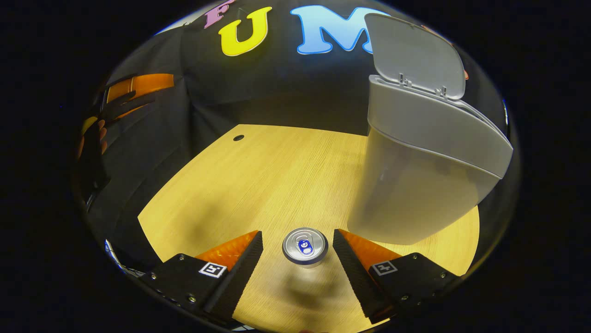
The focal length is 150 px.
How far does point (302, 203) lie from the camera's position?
0.335 meters

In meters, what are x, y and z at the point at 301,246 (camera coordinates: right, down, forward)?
(0.006, 0.104, 0.159)

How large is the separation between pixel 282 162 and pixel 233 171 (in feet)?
0.538

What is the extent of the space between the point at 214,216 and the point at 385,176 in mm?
390

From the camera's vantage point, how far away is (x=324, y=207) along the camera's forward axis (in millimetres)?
318

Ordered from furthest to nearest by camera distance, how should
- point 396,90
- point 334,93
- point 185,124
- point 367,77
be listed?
point 185,124 → point 334,93 → point 367,77 → point 396,90

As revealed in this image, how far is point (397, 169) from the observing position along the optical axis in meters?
0.120

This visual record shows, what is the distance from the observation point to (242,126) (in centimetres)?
71.4

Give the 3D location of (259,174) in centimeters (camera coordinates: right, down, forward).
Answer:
(-10.7, 1.0, 42.6)

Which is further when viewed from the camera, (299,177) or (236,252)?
(299,177)

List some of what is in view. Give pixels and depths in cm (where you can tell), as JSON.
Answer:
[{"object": "white garbage bin", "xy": [425, 171]}, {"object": "silver pop can", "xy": [305, 246], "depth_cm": 15.8}, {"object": "wooden desktop", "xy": [272, 180], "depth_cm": 40.1}]

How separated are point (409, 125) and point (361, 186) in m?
0.122

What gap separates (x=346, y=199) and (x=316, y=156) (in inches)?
7.34

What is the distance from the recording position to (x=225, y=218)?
0.324m

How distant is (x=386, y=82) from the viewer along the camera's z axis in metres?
0.174

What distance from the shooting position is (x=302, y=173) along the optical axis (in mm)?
407

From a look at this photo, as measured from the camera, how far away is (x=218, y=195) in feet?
1.259
